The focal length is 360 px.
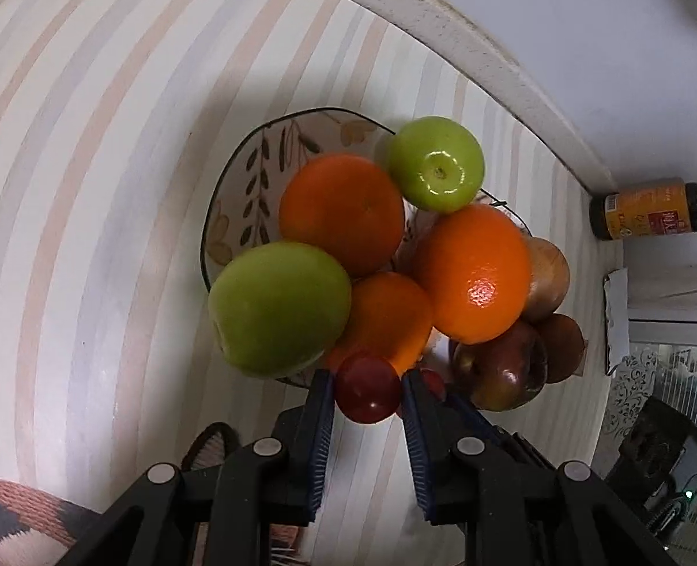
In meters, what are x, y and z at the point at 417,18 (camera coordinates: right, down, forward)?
(0.054, -0.221, 0.230)

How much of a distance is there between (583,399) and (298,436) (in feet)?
1.527

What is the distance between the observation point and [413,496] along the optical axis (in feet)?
0.793

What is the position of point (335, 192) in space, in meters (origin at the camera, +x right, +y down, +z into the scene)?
(-0.006, -0.040, 0.154)

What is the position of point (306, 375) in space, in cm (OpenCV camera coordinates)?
(-2.1, 4.7, 17.4)

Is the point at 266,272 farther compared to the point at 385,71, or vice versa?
the point at 385,71

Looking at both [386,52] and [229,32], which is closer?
[229,32]

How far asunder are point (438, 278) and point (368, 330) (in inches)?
2.05

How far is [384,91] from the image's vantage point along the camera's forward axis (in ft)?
0.774

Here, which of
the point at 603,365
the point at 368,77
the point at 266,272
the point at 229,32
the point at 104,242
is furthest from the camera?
the point at 603,365

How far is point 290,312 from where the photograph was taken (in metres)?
0.123

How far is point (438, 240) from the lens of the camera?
18.5cm

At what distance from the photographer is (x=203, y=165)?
0.177 metres

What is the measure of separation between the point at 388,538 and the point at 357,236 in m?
0.239

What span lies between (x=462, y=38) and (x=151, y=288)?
30.0 centimetres

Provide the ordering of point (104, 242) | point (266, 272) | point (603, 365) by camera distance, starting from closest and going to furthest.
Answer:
point (266, 272) < point (104, 242) < point (603, 365)

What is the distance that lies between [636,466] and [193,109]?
311mm

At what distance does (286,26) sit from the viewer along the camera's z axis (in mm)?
198

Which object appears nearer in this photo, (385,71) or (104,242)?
(104,242)

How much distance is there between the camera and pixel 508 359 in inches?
7.86

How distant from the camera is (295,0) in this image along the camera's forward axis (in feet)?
0.658

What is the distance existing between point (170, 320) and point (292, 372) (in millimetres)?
80

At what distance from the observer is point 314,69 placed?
209 millimetres
